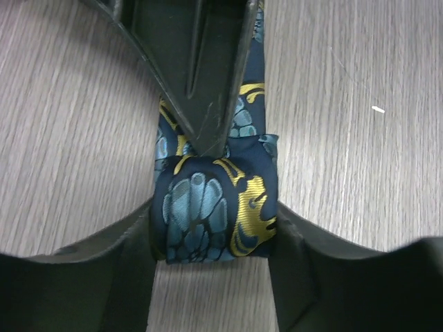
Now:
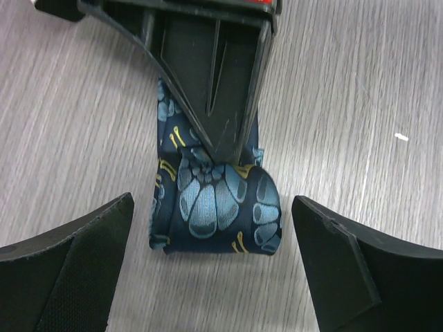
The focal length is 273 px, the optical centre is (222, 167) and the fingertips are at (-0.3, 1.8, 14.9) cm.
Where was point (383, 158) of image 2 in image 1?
[363, 130]
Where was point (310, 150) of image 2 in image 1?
[292, 125]
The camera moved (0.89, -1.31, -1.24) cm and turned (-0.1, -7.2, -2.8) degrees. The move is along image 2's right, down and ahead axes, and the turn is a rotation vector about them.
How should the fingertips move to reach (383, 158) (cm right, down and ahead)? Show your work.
In image 1: (363, 130)
Lens distortion: small
Without the rotation = (363, 130) rotated by (0.1, 7.2, 2.8) degrees = (412, 135)
Shift in x = 412 − 383 = 29 px
Pixels from centre = 412 − 222 = 190 px
Depth = (focal length × move right − pixels from centre × move ahead) ÷ shift = (273 × 0.89 − 190 × (-1.24)) ÷ 29 = (242.97 − (-235.6)) ÷ 29 = 478.57 ÷ 29 = 16.5 cm
Right of the camera ≈ 9.9 cm
Down from the camera ≈ -0.6 cm
From the fingertips = (right, down, depth) − fingertips = (9.9, -0.6, 16.5) − (-0.3, 1.8, 14.9) = (10.2, -2.4, 1.6) cm
Is that point where the fingertips would close? no
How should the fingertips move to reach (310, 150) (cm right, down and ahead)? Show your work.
In image 1: (292, 125)
Lens distortion: small
Without the rotation = (292, 125) rotated by (0.1, 7.2, 2.8) degrees = (332, 127)
Shift in y = 127 − 150 = -23 px
Pixels from centre = 127 − 167 = -40 px
Depth = (focal length × move down − pixels from centre × move ahead) ÷ shift = (273 × (-1.31) − (-40) × (-1.24)) ÷ (-23) = (-357.63 − 49.6) ÷ (-23) = -407.23 ÷ (-23) = 17.7 cm
Right of the camera = (x − centre x) × depth ÷ focal length = (310 − 222) × 17.7 ÷ 273 = 5.7 cm
Down from the camera = (y − centre y) × depth ÷ focal length = (150 − 167) × 17.7 ÷ 273 = -1.1 cm
From the fingertips = (right, down, depth) − fingertips = (5.7, -1.1, 17.7) − (-0.3, 1.8, 14.9) = (6.0, -2.9, 2.8) cm
Is that point where the fingertips would close? no
